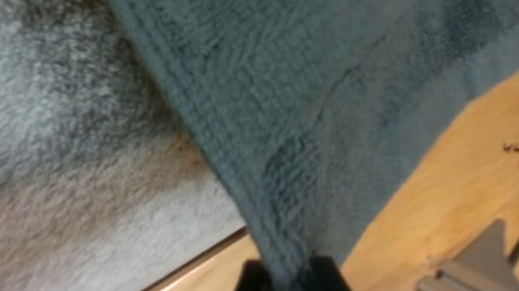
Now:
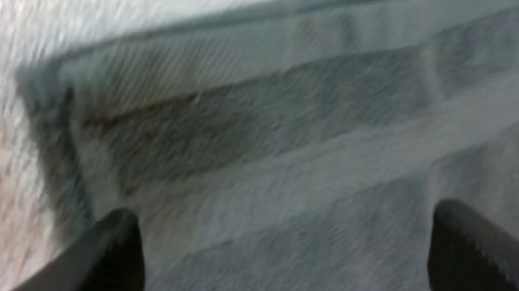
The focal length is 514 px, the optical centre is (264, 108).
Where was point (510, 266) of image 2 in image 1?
on the gripper
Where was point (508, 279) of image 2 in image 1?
on the gripper
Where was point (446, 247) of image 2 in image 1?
on the gripper
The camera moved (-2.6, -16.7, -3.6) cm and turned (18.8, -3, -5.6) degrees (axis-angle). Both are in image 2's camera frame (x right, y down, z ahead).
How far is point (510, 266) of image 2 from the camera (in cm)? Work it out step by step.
Same point in image 1: it moves with the camera, so can't triangulate
Depth by eye: about 7.5 cm
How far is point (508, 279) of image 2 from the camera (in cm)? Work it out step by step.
Same point in image 1: it moves with the camera, so can't triangulate
Depth by eye: about 7.6 cm
